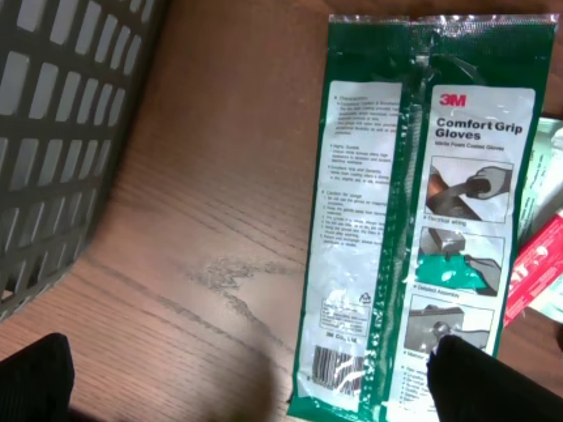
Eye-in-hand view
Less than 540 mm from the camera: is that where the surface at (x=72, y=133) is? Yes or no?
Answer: Yes
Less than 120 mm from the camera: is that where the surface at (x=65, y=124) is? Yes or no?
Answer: No
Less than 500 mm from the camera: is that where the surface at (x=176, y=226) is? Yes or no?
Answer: Yes
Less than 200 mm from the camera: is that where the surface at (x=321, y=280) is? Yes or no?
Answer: No
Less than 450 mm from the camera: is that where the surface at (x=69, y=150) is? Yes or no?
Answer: Yes
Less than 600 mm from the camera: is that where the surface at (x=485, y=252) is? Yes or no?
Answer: Yes
